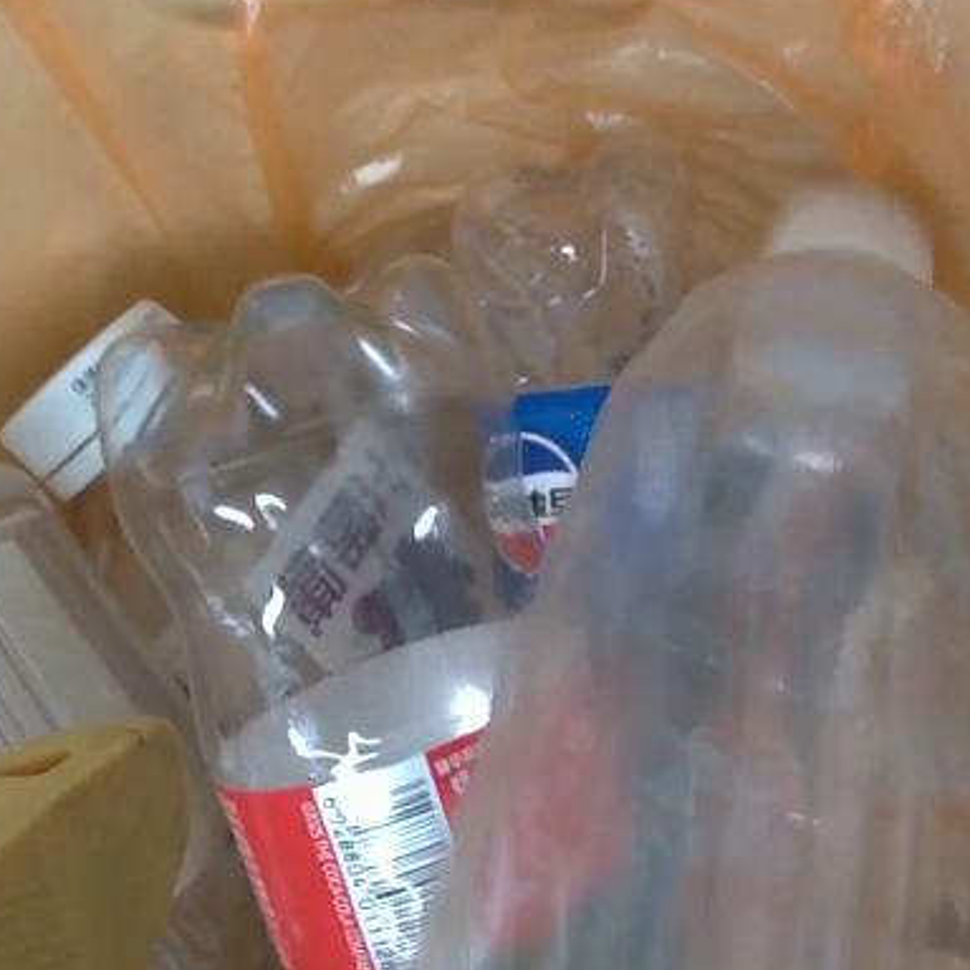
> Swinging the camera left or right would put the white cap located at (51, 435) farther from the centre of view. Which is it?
Right.
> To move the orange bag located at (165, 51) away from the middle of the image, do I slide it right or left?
Left.
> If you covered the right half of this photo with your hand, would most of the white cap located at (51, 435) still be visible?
Yes.
